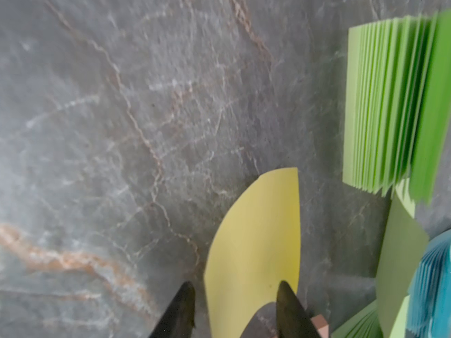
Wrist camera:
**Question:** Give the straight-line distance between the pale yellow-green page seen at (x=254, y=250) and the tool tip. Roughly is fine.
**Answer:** The fingertips are 1 in from the pale yellow-green page seen at (x=254, y=250).

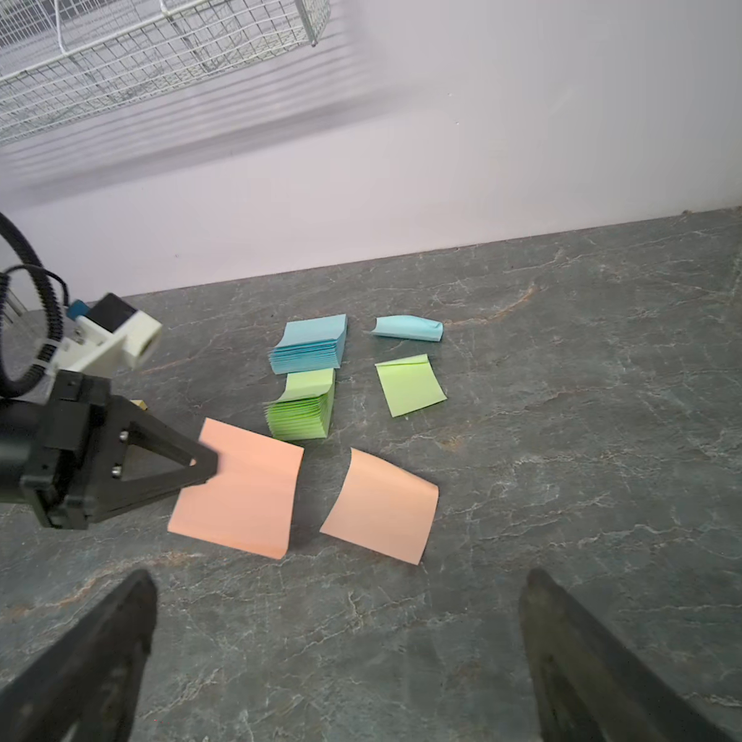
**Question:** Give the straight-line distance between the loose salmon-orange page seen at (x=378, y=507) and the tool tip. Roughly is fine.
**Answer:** The fingertips are 9 in from the loose salmon-orange page seen at (x=378, y=507).

